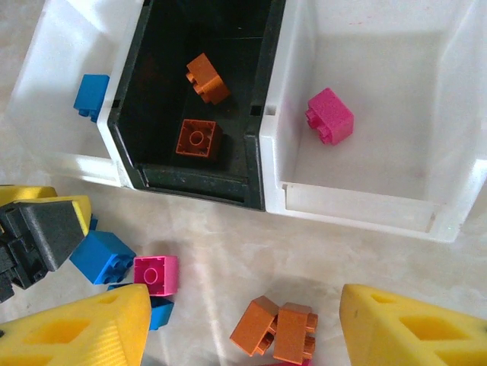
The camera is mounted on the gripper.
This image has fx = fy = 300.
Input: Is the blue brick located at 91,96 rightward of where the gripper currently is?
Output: Nope.
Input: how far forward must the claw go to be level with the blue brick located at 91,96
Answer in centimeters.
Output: The blue brick located at 91,96: 24.4 cm.
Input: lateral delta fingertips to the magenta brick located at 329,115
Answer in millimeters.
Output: 63 mm right to line up with the magenta brick located at 329,115.
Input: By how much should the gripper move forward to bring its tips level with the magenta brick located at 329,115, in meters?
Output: It's 0.151 m.
